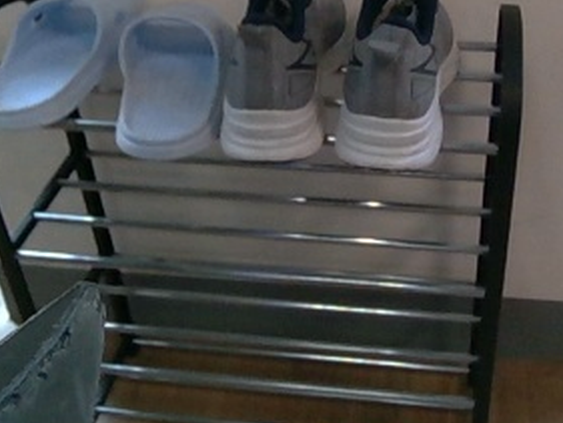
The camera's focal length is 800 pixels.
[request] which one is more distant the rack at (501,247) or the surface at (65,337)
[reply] the rack at (501,247)
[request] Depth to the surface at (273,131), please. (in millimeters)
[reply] around 643 millimeters
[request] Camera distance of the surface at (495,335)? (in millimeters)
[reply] around 767 millimeters
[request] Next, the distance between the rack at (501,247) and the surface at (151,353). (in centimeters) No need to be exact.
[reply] around 60 centimeters
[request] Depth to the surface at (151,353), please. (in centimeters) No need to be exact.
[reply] around 113 centimeters
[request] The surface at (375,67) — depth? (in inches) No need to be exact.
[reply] around 24 inches
